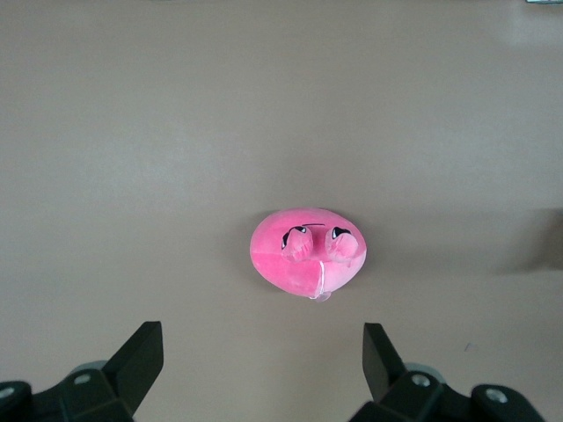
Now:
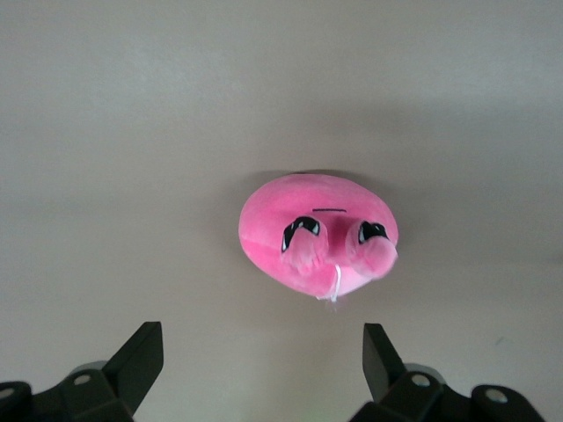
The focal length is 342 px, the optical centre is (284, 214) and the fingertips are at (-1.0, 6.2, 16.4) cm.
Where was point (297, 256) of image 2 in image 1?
[292, 246]
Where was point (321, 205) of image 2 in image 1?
[307, 221]
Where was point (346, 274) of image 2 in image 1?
[327, 268]
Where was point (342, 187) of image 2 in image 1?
[322, 211]
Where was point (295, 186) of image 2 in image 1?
[289, 212]
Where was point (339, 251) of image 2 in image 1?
[321, 250]
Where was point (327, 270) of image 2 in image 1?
[314, 266]
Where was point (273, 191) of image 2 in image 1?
[274, 217]
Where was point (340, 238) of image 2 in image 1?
[321, 241]
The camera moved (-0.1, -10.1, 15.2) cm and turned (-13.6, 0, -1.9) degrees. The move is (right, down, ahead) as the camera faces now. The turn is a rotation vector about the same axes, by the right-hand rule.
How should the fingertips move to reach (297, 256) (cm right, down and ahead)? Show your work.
Match in image 1: (292, 246)
Lens distortion: small
Without the rotation = (292, 246) rotated by (13.6, 0, 1.9) degrees = (292, 165)
Shift in y = 165 - 256 = -91 px
Pixels from centre = 165 - 214 = -49 px
Depth = (focal length · move down - pixels from centre · move ahead) / shift = (342 · (-10.1) - (-49) · 15.2) / (-91) = (-3454.2 - (-744.8)) / (-91) = -2709.4 / (-91) = 29.8 cm
Right of the camera = (x - centre x) · depth / focal length = (297 - 284) · 29.8 / 342 = 1.1 cm
Down from the camera = (y - centre y) · depth / focal length = (256 - 214) · 29.8 / 342 = 3.7 cm
Offset = (right, down, depth) - fingertips = (1.1, 3.7, 29.8) - (-1.0, 6.2, 16.4) = (2.1, -2.5, 13.4) cm
If I closed now, would that point be between the fingertips? no
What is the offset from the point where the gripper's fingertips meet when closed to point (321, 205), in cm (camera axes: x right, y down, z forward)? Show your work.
Match in image 1: (307, 221)
Lens distortion: small
Without the rotation = (307, 221) rotated by (13.6, 0, 1.9) degrees = (309, 139)
Shift in y = 139 - 205 = -66 px
Pixels from centre = 139 - 214 = -75 px
Depth = (focal length · move down - pixels from centre · move ahead) / shift = (342 · (-10.1) - (-75) · 15.2) / (-66) = (-3454.2 - (-1140)) / (-66) = -2314.2 / (-66) = 35.1 cm
Right of the camera = (x - centre x) · depth / focal length = (321 - 284) · 35.1 / 342 = 3.8 cm
Down from the camera = (y - centre y) · depth / focal length = (205 - 214) · 35.1 / 342 = -0.9 cm
Offset = (right, down, depth) - fingertips = (3.8, -0.9, 35.1) - (-1.0, 6.2, 16.4) = (4.8, -7.1, 18.7) cm
If I closed now, would that point be between the fingertips? no
